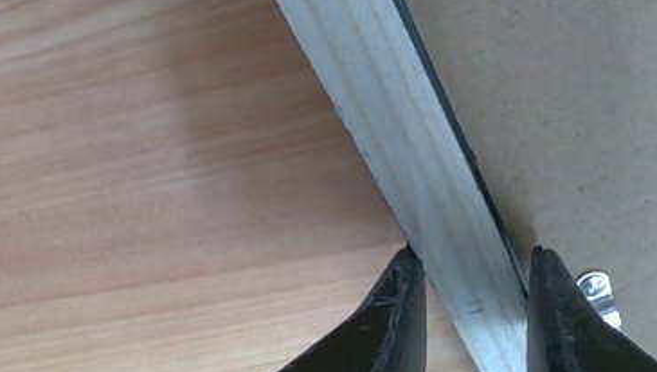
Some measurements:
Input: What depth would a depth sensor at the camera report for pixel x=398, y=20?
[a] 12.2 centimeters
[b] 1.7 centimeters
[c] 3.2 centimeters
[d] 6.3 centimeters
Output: [a]
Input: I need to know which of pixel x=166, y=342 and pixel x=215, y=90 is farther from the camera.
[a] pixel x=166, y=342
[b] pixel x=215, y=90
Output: [a]
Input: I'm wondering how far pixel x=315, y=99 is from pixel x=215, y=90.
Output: 1.7 centimeters.
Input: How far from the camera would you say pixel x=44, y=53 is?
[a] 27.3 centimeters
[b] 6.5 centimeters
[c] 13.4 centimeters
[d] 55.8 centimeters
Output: [c]
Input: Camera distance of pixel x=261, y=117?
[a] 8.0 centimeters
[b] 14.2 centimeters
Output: [b]
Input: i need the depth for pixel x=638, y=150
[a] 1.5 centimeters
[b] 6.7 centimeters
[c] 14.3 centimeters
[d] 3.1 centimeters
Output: [c]
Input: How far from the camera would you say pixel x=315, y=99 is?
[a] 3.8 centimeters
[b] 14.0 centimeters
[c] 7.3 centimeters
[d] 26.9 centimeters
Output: [b]
